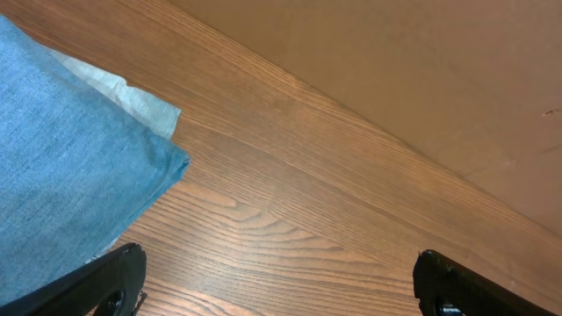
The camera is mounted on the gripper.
State whether the folded denim garment near (71,167) appears left or right of the gripper. Use a full sentence.
Answer:
To reach the folded denim garment near (71,167), the hand has to go left.
Looking down the gripper's axis, how far ahead of the tips is the folded denim garment near (71,167)? Use a full sentence.
Answer:
Depth-wise, along the approach, the folded denim garment near (71,167) lies in front of the fingers by 6.7 in.
